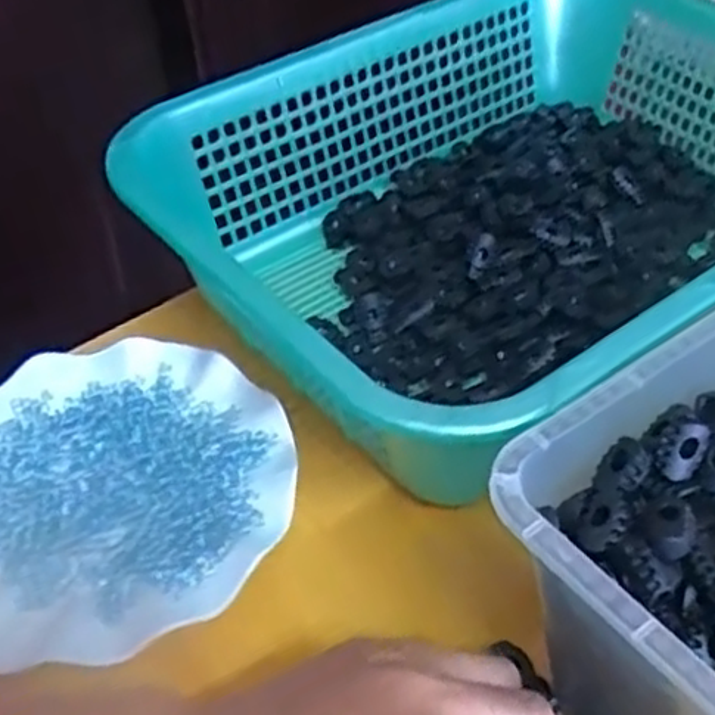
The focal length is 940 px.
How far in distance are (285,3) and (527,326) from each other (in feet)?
1.53

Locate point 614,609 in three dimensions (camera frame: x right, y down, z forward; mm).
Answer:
(72, 71, 256)

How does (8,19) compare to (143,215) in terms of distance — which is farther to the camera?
(8,19)

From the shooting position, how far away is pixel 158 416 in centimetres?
48.4

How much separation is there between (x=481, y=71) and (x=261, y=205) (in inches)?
7.38

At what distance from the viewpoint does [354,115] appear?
1.997 feet

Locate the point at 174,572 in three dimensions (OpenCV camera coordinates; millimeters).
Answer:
(-81, 96, 419)

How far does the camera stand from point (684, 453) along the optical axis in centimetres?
30.8

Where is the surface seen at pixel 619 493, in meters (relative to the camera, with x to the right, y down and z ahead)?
(0.089, 0.046, 0.312)

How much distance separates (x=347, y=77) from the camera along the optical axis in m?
0.59

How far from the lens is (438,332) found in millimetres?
513

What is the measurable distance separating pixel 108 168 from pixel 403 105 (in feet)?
0.70

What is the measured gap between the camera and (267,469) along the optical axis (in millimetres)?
454

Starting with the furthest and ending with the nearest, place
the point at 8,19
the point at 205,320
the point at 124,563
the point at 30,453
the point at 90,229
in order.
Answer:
the point at 90,229 → the point at 8,19 → the point at 205,320 → the point at 30,453 → the point at 124,563

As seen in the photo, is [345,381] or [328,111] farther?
[328,111]

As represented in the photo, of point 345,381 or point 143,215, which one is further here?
point 143,215

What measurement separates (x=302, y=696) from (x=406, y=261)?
0.31 metres

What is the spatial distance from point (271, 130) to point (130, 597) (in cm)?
29.4

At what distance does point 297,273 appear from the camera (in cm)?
58.2

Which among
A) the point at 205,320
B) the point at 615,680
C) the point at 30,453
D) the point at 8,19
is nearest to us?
the point at 615,680

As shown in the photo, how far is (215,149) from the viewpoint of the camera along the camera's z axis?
0.56m

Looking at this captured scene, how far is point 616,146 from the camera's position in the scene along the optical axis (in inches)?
24.94

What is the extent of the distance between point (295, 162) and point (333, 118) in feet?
0.12
